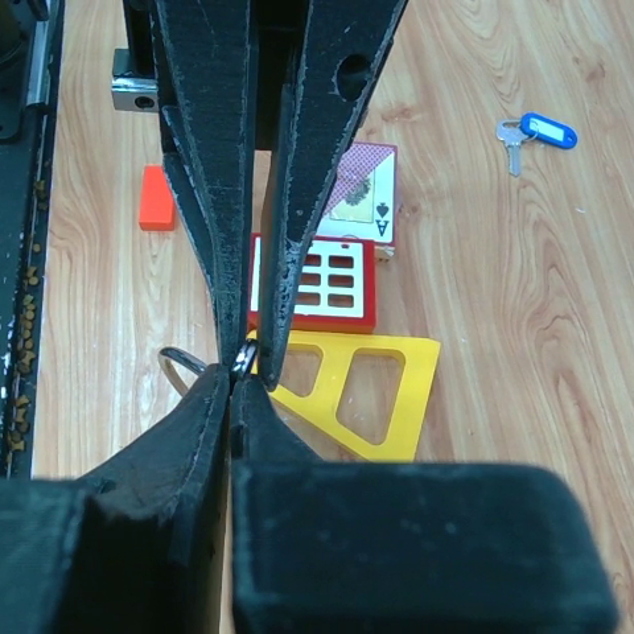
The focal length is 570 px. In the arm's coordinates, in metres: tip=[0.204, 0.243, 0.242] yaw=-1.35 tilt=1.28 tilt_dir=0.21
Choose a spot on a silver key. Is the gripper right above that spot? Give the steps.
Silver key: pixel (507, 132)
Going straight down, the gripper lands at: (230, 482)
Offset right in the image: about 0.222 m
Offset up in the image: about 0.275 m
Image right, in the arm's axes = (cos(yaw), sin(yaw)) = (cos(-1.35), sin(-1.35)) = (0.219, -0.976)
Image up, in the arm's axes = (-sin(yaw), cos(yaw)) = (0.976, 0.219)
Move = offset right * image right + offset up * image up = 0.222 * (0.219, -0.976) + 0.275 * (0.976, 0.219) = (0.317, -0.156) m
Goal = tip + move = (0.204, 0.243) + (0.317, -0.156) = (0.521, 0.087) m
Length of the move = sqrt(0.317^2 + (-0.156)^2) = 0.353 m
Lined up (within 0.02 m)? 0.353 >= 0.02, so no
